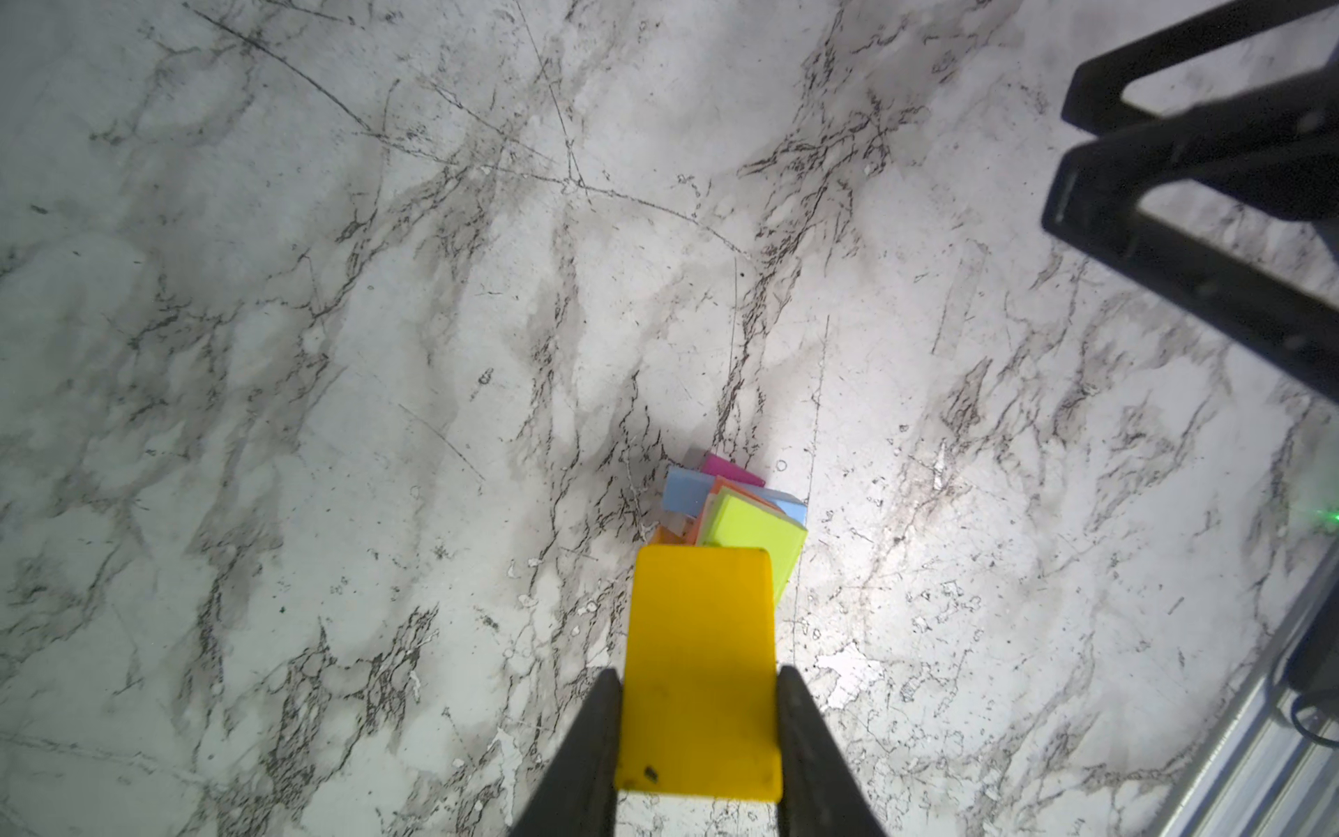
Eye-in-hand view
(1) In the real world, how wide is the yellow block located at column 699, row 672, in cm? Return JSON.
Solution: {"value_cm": 2.9}
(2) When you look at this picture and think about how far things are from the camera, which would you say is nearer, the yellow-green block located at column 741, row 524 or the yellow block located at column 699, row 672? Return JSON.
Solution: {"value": "yellow block"}
